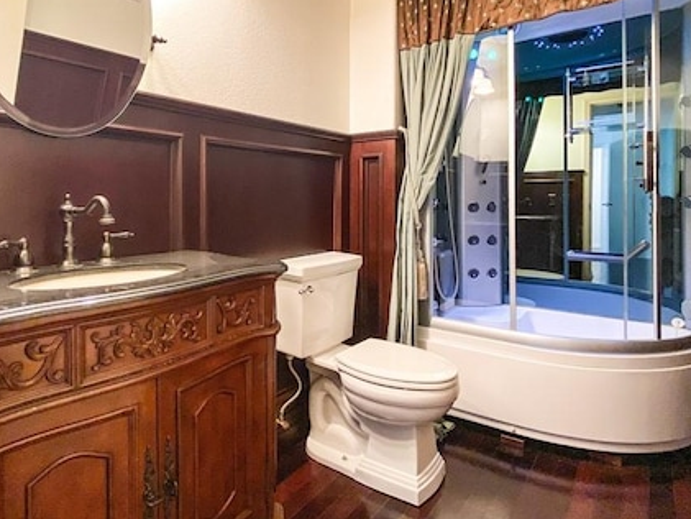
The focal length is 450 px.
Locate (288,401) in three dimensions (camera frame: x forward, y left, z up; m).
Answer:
(2.07, 0.27, -0.64)

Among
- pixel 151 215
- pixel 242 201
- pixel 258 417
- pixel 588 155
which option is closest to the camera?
pixel 258 417

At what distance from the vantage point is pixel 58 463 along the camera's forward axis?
796mm

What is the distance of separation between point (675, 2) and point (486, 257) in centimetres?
155

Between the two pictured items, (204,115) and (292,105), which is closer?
(204,115)

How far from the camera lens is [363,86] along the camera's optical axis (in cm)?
239

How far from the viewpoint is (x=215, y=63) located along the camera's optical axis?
164cm

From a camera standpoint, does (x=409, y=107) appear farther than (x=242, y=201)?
Yes

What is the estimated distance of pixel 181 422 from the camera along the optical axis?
1001 mm

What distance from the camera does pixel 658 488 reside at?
1880mm

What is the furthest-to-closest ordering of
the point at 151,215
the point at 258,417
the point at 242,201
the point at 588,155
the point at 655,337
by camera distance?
the point at 588,155 → the point at 655,337 → the point at 242,201 → the point at 151,215 → the point at 258,417

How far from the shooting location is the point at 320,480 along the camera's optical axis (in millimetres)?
1863

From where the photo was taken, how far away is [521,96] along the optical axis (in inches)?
110

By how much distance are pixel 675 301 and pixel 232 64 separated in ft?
7.65

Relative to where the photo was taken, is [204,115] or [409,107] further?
[409,107]

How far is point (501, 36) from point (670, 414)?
1902 millimetres

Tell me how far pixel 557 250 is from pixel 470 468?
5.83ft

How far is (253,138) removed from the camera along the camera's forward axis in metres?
1.84

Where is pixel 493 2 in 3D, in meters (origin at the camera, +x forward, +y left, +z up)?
(2.09, -0.68, 1.21)

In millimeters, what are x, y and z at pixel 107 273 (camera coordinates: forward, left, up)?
(1234, 687, -37)

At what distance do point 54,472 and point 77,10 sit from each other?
4.09 ft

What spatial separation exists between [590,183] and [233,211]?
2453 mm

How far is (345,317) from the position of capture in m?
2.08
